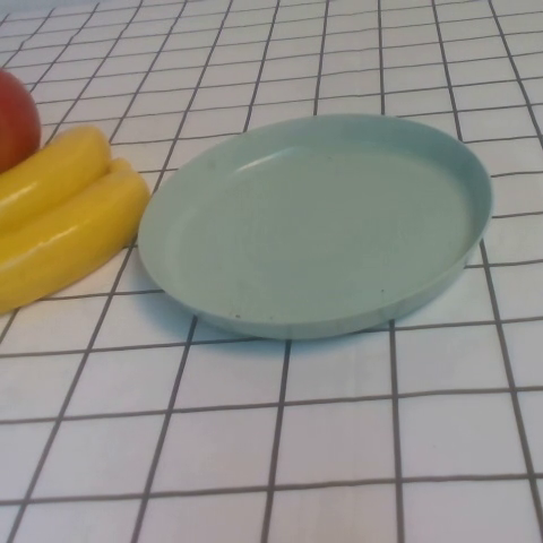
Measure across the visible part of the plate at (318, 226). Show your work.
True size ≈ 18.8 cm
Edge pixels: (140, 254), (491, 200)
Apparent size = sqrt((491 - 140)^2 + (254 - 200)^2) = 355 px
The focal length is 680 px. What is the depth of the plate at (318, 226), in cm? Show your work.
Depth = focal length * true size / apparent size = 680 * 18.8 / 355 = 36.0 cm
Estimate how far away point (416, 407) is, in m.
0.285
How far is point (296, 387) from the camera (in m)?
0.300
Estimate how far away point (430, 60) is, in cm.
54.8
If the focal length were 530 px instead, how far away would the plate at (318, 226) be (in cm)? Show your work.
Depth = focal length * true size / apparent size = 530 * 18.8 / 355 = 28.1 cm
